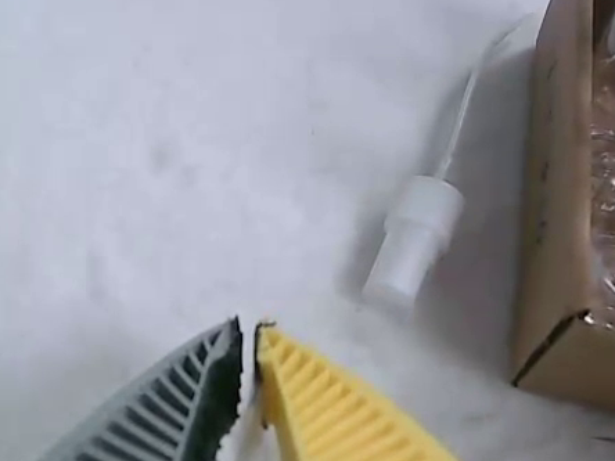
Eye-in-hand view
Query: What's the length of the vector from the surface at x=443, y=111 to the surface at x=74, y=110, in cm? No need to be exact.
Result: approximately 14 centimeters
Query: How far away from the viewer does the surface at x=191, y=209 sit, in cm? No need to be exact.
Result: approximately 22 centimeters
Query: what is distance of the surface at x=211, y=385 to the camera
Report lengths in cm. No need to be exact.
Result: approximately 11 centimeters
